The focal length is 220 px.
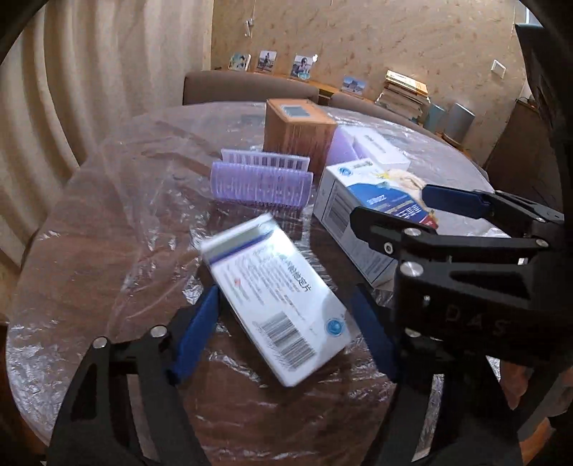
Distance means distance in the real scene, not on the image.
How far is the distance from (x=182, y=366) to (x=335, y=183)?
0.126 m

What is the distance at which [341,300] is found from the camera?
0.432 ft

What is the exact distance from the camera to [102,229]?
14.0 cm

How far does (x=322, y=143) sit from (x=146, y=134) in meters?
0.237

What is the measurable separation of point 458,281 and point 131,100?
1415 mm

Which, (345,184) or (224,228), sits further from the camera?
(224,228)

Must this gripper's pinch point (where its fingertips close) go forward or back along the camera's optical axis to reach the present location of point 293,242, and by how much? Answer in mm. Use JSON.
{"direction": "forward", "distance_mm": 24}

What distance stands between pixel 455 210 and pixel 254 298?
0.146 metres

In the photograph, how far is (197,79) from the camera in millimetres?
1066

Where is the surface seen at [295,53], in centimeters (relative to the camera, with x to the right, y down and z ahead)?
(5.6, -109.7, 99.6)

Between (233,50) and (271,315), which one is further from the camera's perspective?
(233,50)

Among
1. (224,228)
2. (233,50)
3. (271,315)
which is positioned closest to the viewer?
(271,315)

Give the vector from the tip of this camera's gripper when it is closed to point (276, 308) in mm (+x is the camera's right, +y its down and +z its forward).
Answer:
(-5, 3, -22)

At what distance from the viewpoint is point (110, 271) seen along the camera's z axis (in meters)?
0.121

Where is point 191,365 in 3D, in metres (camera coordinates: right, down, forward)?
(-0.038, 0.052, 0.070)

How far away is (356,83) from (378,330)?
1318mm

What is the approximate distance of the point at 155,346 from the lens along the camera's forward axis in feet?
0.203

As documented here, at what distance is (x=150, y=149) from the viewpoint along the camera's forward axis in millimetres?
211

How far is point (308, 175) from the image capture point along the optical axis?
142 millimetres

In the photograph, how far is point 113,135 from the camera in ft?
0.768

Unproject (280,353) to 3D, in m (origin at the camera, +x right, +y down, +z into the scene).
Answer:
(-0.003, 0.057, 0.096)

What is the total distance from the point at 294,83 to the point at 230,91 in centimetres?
38.6

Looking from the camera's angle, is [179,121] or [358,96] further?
[358,96]

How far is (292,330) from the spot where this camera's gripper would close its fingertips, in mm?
30

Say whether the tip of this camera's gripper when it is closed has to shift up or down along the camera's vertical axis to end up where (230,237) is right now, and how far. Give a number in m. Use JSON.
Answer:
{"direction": "up", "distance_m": 0.034}

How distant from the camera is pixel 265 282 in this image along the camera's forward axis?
11.6cm

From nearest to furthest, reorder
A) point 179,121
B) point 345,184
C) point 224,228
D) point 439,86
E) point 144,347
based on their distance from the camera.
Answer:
1. point 144,347
2. point 345,184
3. point 224,228
4. point 179,121
5. point 439,86
